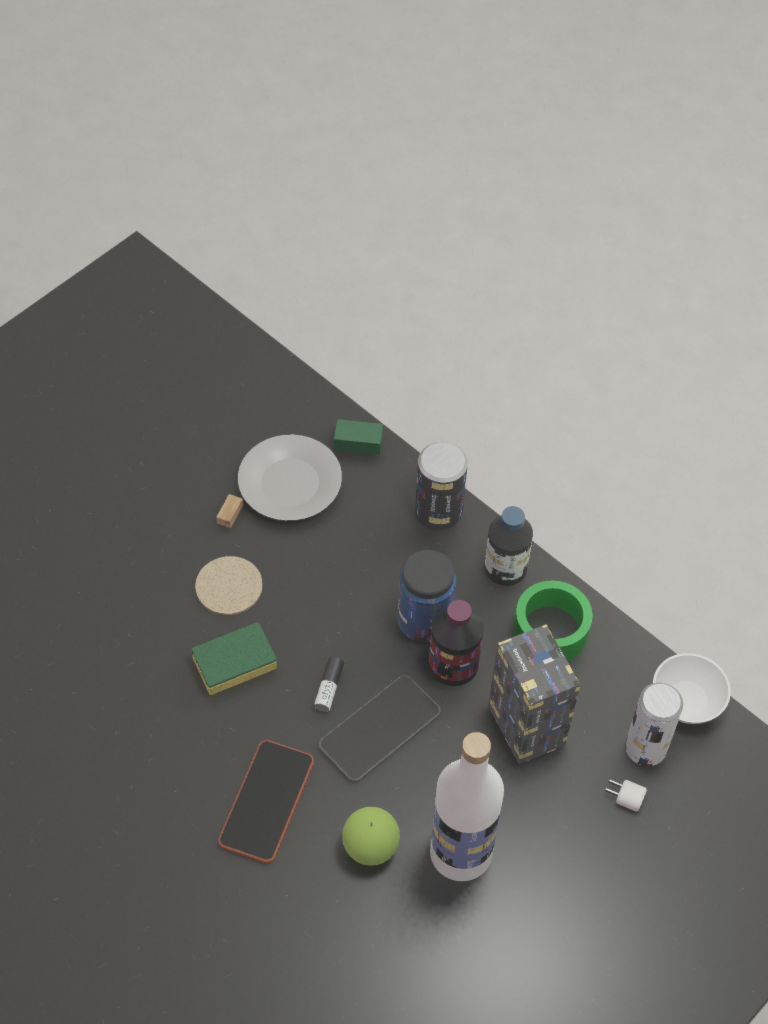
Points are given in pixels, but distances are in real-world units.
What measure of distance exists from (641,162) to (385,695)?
78.25 inches

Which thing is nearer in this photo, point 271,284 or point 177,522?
point 177,522

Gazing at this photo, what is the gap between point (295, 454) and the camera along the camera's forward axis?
2.380m

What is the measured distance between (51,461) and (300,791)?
24.36 inches

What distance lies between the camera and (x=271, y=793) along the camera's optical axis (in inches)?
82.52

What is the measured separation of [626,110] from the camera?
152.41 inches

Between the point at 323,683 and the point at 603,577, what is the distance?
3.712ft

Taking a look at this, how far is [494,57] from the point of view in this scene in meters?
3.960

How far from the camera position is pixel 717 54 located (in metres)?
3.979

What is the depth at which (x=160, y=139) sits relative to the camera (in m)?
3.794

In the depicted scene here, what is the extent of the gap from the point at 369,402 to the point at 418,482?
1152mm

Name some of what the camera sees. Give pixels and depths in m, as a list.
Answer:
- box (533, 693): 2.000 m
- coaster (229, 585): 2.264 m

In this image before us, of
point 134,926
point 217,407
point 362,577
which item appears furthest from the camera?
point 217,407

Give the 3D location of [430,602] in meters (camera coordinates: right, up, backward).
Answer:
(0.059, -0.114, -2.135)

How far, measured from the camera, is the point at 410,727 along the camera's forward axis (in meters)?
2.149

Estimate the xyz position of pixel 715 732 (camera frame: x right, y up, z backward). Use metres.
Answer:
(0.424, -0.282, -2.162)

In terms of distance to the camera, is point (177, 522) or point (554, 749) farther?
point (177, 522)

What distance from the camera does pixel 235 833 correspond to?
2066 mm
